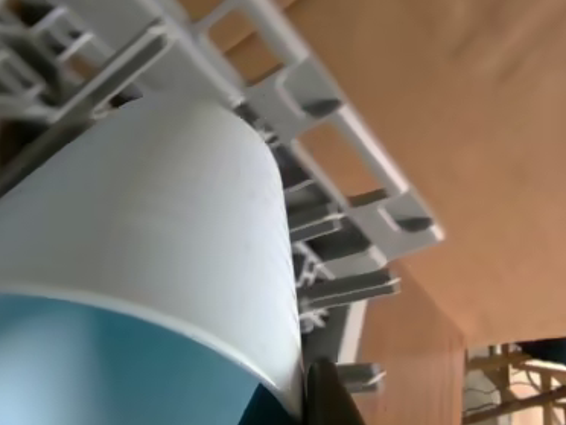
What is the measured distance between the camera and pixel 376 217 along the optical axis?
11.55 inches

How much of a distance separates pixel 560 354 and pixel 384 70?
4.304ft

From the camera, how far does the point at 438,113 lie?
33.0 cm

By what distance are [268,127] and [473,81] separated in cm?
13.9

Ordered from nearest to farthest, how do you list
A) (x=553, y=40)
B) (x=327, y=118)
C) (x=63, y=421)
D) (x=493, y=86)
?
(x=63, y=421) < (x=327, y=118) < (x=553, y=40) < (x=493, y=86)

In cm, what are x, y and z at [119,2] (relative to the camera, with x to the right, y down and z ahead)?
(-7.5, -9.7, 22.9)

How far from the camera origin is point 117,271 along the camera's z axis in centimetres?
7.5

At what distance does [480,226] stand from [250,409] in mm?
363

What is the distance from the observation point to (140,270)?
0.077 meters

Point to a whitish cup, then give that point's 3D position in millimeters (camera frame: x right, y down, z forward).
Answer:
(105, 253), at (-28, 7, 78)

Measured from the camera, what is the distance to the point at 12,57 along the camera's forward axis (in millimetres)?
214

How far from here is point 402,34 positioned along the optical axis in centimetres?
29.8

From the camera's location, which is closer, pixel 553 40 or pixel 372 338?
pixel 553 40

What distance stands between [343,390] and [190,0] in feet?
0.930

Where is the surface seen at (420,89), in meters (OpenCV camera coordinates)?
(0.089, -0.080, 0.320)

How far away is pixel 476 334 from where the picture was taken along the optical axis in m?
0.515

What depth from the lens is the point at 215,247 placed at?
0.091 metres

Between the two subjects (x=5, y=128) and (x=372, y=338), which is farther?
(x=372, y=338)
